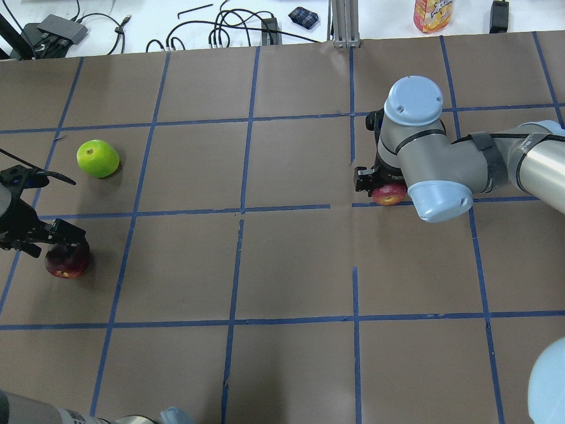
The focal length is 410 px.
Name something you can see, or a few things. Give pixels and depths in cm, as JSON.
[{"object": "orange juice bottle", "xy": [429, 16], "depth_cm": 116.3}, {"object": "aluminium frame post", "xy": [345, 13], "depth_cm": 97.6}, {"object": "dark blue small pouch", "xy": [306, 18], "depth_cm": 120.6}, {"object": "black allen key", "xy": [205, 6], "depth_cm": 128.5}]
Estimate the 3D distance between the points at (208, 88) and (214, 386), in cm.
70.2
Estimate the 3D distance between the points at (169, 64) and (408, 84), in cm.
79.9
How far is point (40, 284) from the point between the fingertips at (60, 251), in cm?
9.6
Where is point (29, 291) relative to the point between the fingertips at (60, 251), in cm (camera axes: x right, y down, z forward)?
-7.7, 8.3, 2.0
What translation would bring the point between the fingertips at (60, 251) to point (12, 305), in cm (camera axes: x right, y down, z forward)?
-10.4, 10.9, 0.9
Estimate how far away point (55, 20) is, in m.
1.268
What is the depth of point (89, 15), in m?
1.297
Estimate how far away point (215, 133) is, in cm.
98.6
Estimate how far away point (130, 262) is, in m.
0.862
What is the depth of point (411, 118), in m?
0.542
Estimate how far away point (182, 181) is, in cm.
93.6
